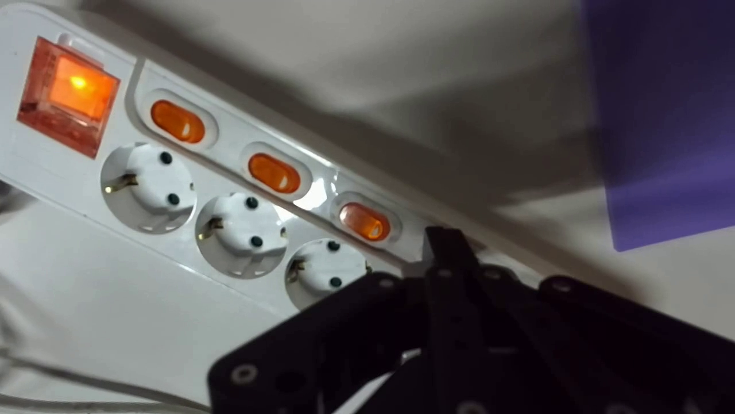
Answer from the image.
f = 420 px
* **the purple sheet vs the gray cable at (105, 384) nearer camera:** The purple sheet
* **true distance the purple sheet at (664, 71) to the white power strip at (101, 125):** 236 mm
